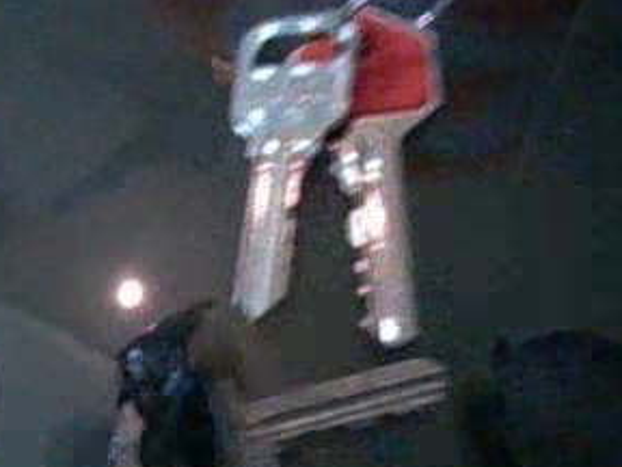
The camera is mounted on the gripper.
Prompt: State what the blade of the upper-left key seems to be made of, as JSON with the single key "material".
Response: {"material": "metal"}

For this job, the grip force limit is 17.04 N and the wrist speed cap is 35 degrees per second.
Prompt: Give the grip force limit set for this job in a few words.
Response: 17.04 N

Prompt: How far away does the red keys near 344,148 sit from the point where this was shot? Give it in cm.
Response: Around 13.6 centimetres.

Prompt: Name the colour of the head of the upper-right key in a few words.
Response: red

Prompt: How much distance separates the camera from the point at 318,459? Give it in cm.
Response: It's 12.4 centimetres away.

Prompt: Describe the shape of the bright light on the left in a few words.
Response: small and round

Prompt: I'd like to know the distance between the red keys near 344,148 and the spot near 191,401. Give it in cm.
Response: They're about 4.7 centimetres apart.

